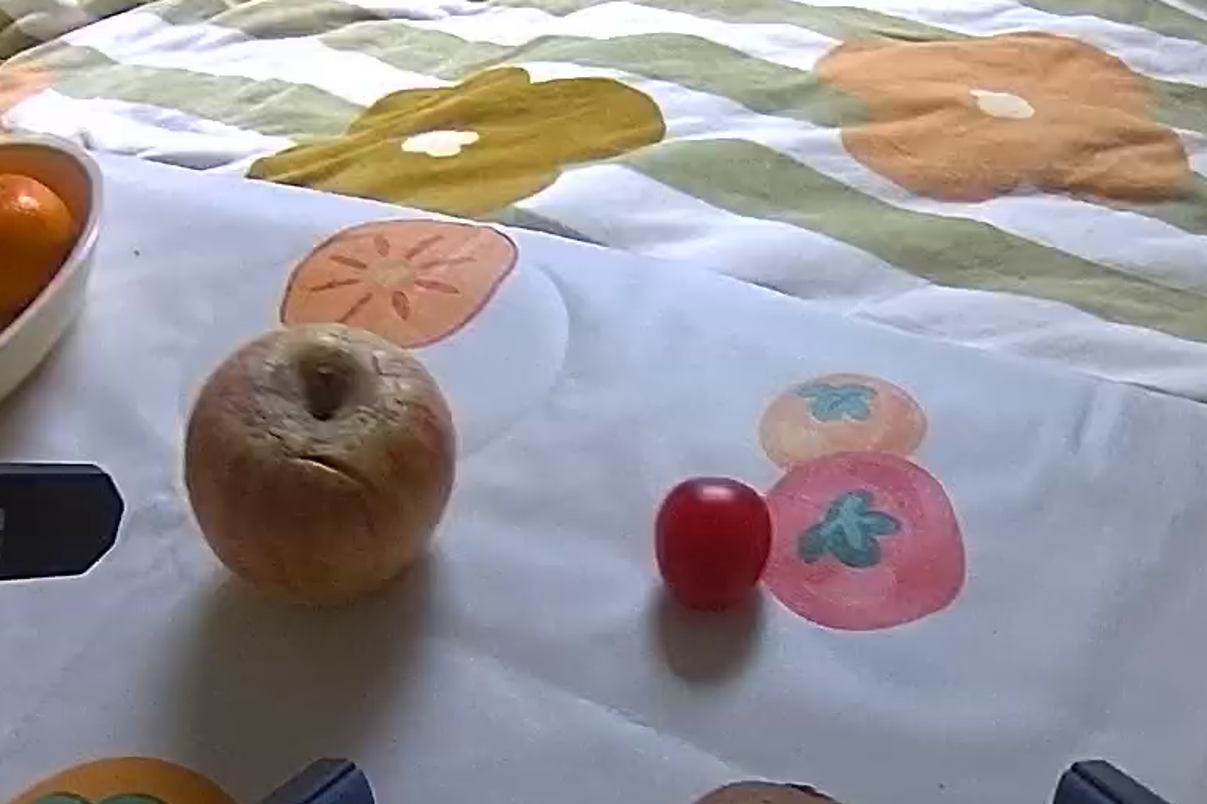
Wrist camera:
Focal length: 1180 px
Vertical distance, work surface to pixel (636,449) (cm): 0.0
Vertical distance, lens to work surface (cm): 24.1
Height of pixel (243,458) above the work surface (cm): 5.5
